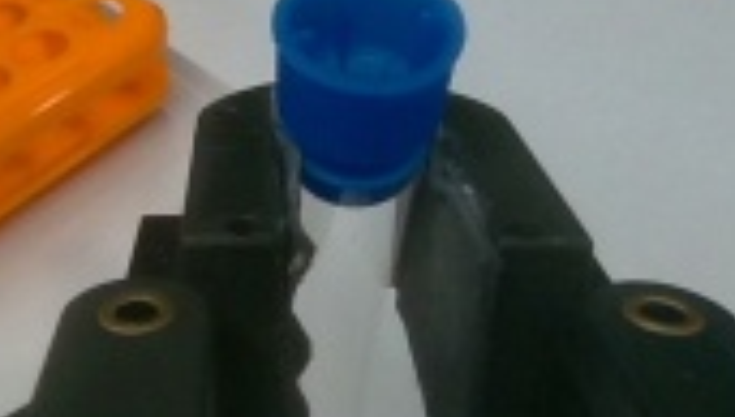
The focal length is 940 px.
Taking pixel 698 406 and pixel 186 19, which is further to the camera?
pixel 186 19

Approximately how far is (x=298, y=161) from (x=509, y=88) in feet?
0.90

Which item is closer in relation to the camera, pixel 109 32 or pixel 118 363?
pixel 118 363

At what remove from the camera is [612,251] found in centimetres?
29.5

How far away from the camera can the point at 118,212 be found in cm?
29.9

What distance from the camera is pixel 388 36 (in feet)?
0.24

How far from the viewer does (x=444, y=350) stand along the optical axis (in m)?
0.08

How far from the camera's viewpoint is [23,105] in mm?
264

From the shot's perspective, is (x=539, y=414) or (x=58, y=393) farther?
(x=539, y=414)

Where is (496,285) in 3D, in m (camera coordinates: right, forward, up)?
(0.009, 0.072, -0.006)

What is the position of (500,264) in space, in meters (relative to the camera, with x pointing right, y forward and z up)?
(0.009, 0.071, -0.004)

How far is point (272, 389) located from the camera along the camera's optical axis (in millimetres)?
76

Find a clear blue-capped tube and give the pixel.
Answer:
[371, 66]

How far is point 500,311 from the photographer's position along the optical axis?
0.07 m

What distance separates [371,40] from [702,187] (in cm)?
26.2

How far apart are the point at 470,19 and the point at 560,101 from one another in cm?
5.3

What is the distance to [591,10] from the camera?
0.37m

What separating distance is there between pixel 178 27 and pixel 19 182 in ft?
0.34
